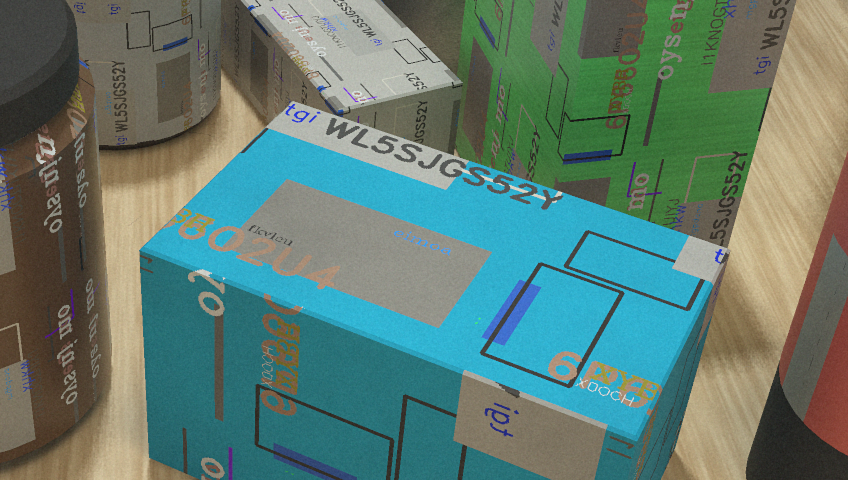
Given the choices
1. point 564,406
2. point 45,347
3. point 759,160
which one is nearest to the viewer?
point 564,406

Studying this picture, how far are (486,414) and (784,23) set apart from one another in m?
0.157

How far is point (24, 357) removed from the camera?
36.8 centimetres

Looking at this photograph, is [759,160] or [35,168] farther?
[759,160]

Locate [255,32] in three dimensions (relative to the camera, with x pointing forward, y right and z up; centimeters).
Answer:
(51.4, -5.9, 7.3)

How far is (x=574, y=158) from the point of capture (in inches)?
16.72

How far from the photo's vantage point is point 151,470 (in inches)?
15.55

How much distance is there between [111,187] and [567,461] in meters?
0.221

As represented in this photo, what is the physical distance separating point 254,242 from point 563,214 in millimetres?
80

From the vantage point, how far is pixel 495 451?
33.7 centimetres

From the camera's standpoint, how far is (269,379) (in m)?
0.358

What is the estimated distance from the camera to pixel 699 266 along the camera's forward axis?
1.194 ft

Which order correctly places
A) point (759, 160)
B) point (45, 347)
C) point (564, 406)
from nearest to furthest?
point (564, 406) < point (45, 347) < point (759, 160)

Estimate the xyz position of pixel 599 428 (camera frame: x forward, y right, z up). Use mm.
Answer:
(319, 38, -41)

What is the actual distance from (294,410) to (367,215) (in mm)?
52

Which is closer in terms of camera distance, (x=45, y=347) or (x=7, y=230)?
(x=7, y=230)

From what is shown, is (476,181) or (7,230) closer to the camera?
(7,230)

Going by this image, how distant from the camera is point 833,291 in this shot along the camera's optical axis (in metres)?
0.352

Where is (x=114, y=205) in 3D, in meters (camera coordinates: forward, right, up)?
(0.482, -0.102, 0.011)

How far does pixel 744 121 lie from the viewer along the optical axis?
43.4cm

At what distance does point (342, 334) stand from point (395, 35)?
19.3 centimetres

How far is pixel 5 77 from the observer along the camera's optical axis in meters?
0.331

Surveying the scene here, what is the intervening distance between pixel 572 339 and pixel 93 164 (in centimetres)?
12.7
